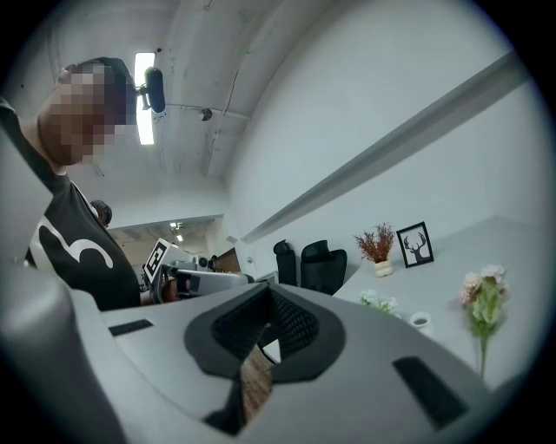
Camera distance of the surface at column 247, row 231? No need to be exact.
7 ft
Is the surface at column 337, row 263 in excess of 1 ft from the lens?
yes
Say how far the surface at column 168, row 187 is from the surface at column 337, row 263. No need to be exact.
10 ft
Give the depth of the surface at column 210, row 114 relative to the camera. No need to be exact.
4 ft
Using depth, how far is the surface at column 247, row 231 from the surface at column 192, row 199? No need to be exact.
5 ft
